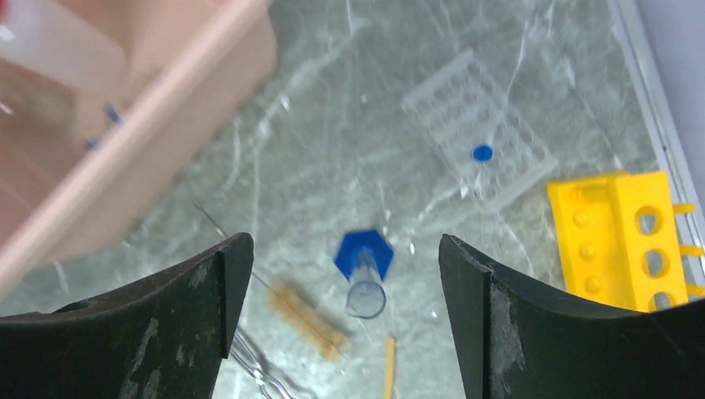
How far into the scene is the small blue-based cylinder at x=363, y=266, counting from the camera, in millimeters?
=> 340
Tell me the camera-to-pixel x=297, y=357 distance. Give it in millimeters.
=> 347
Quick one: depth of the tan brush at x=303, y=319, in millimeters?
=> 348
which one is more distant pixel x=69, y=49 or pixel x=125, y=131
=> pixel x=69, y=49
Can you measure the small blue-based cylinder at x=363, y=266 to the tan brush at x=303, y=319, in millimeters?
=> 79
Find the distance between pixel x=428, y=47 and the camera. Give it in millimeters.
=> 357
